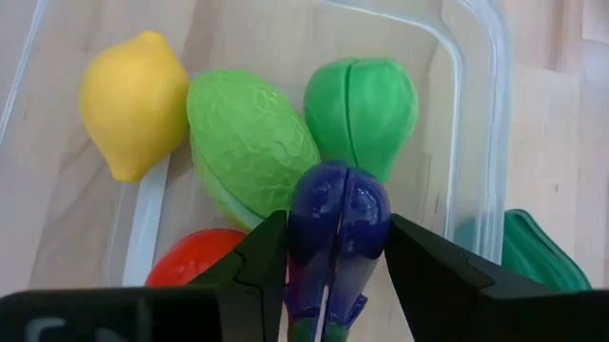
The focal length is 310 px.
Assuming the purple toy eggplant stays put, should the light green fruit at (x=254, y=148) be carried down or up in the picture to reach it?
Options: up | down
down
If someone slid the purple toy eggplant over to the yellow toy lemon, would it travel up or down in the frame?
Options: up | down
up
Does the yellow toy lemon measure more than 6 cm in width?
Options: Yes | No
No
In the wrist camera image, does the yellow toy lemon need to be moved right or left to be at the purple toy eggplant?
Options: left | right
right
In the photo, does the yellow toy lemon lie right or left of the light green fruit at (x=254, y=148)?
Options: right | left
left
